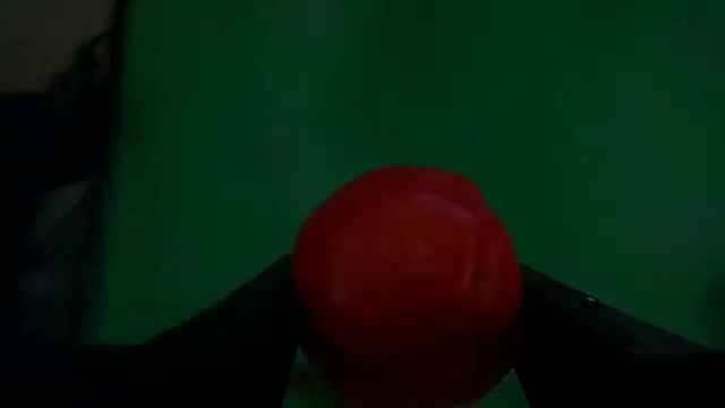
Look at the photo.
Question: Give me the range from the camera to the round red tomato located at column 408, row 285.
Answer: Roughly 76 mm.

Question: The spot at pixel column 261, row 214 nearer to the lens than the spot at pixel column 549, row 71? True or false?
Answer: True.

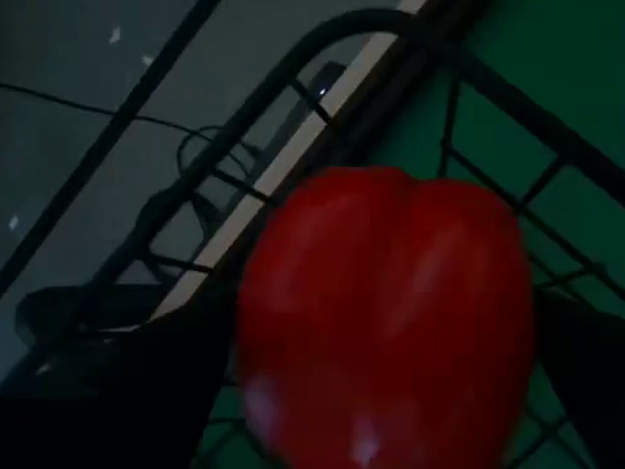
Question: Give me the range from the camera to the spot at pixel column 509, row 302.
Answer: Roughly 85 mm.

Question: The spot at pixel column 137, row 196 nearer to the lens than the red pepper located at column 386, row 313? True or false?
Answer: False.

